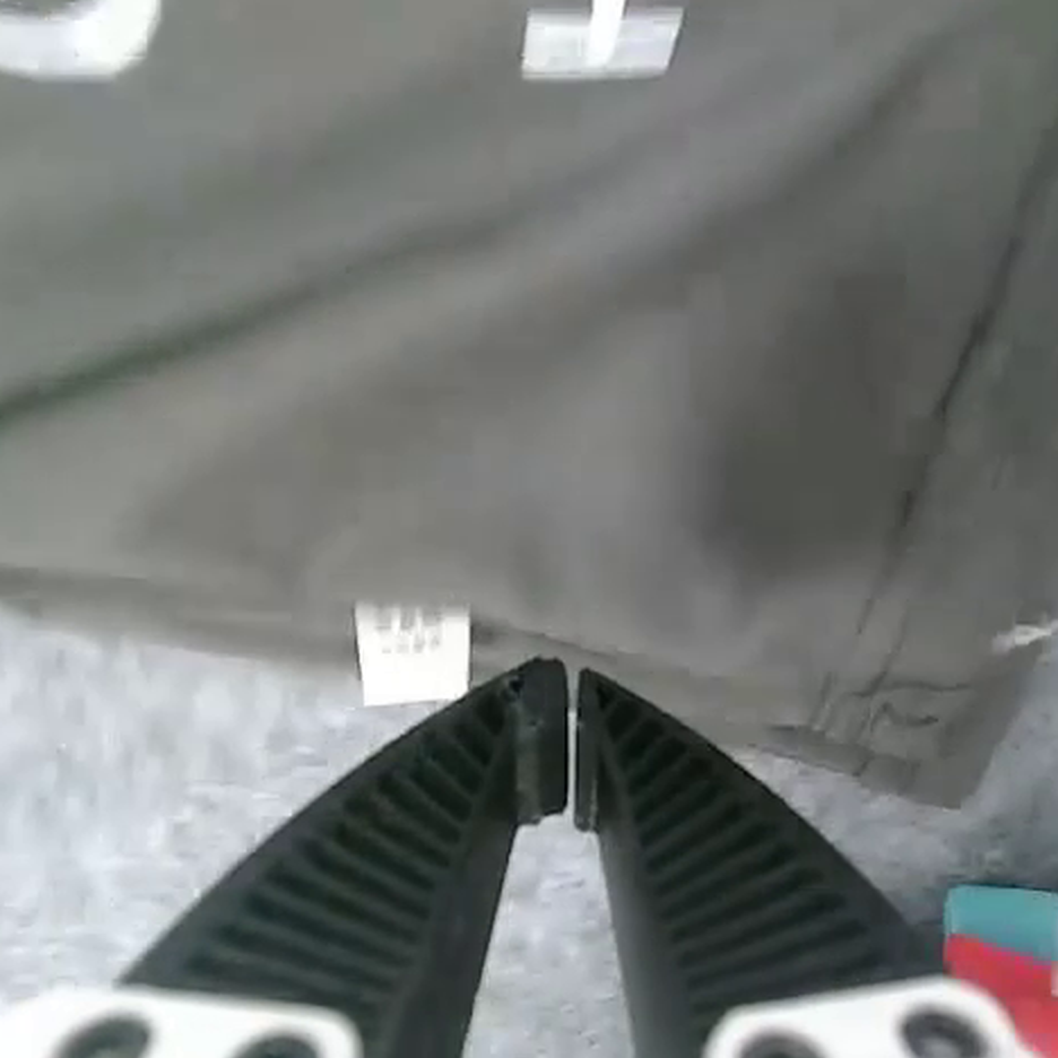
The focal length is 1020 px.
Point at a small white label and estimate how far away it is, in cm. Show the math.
Location: (414, 649)
Edge pixels: (358, 655), (469, 655)
Size in the image = 469 - 358 = 111 px
True size ≈ 1.8 cm
Distance from the camera = focal length × true size / size in the image = 1020 × 1.8 / 111 = 16.5 cm
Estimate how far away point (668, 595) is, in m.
0.161
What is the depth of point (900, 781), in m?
0.174
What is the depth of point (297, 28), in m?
0.130
